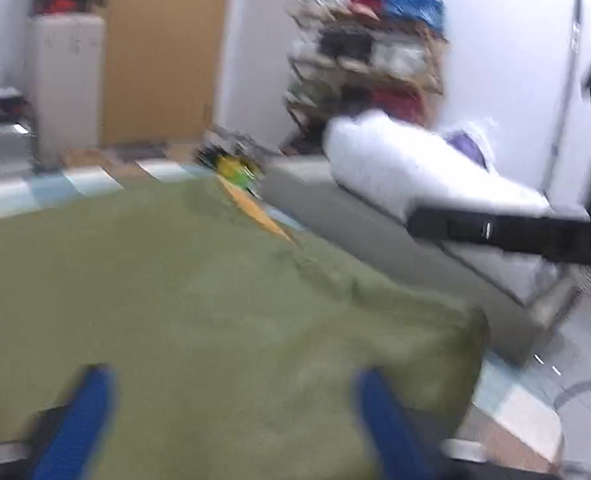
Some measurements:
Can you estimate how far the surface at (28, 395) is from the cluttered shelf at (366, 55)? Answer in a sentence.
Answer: My estimate is 151 cm.
